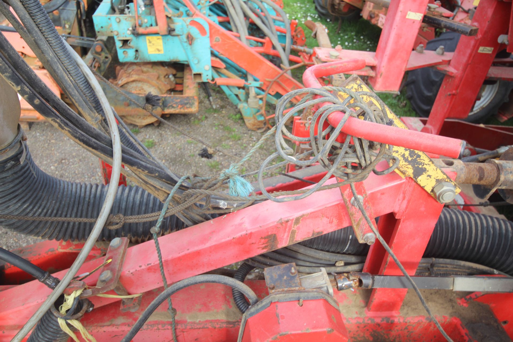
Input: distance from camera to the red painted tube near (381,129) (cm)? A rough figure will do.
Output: Looks like 96 cm.
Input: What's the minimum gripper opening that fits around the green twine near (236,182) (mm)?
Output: The green twine near (236,182): about 50 mm.
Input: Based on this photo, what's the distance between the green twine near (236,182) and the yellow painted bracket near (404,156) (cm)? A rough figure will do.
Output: That's roughly 44 cm.
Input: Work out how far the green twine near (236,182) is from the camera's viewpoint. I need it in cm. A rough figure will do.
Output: 117 cm, roughly.
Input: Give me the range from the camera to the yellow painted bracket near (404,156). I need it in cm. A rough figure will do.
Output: The yellow painted bracket near (404,156) sits about 117 cm away.
